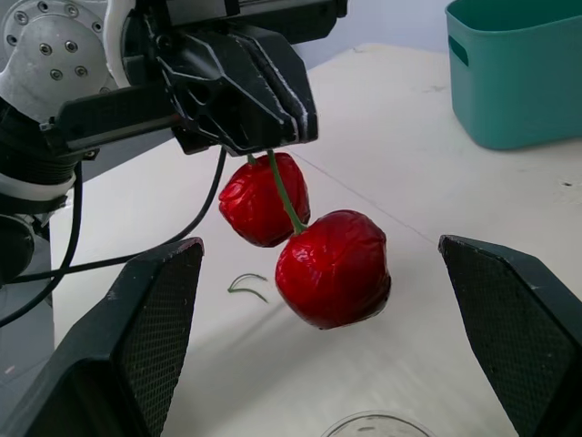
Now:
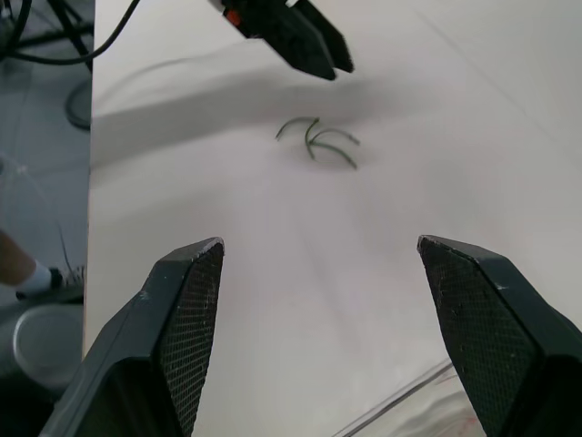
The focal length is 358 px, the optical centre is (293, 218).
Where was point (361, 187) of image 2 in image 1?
[274, 315]
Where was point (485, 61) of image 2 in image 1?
[353, 179]
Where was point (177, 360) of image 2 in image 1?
on the gripper
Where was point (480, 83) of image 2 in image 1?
[352, 198]
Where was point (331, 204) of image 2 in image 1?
[252, 337]
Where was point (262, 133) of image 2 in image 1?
hidden
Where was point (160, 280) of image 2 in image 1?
on the gripper
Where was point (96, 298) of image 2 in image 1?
out of view
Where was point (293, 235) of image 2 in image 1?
[225, 375]
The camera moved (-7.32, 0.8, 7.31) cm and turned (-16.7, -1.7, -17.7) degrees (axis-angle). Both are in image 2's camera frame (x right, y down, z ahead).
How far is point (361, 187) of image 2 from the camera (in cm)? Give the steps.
Same point in image 1: (274, 315)
Lens distortion: small
With the camera's turn undone = (274, 315) rotated by (16.7, 1.7, 17.7) degrees = (273, 202)
Disparity in x = 273 − 361 = -88 px
Pixels from centre = 273 − 293 = -20 px
Depth = (focal length × move right − pixels from centre × move ahead) / disparity = (358 × (-7.32) − (-20) × 7.31) / (-88) = (-2620.56 − (-146.2)) / (-88) = -2474.36 / (-88) = 28.1 cm
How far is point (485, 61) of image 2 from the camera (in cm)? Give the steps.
Same point in image 1: (353, 179)
Lens distortion: small
With the camera's turn undone = (353, 179) rotated by (16.7, 1.7, 17.7) degrees = (395, 92)
Disparity in x = 395 − 485 = -90 px
Pixels from centre = 395 − 293 = 102 px
Depth = (focal length × move right − pixels from centre × move ahead) / disparity = (358 × (-7.32) − 102 × 7.31) / (-90) = (-2620.56 − 745.62) / (-90) = -3366.18 / (-90) = 37.4 cm
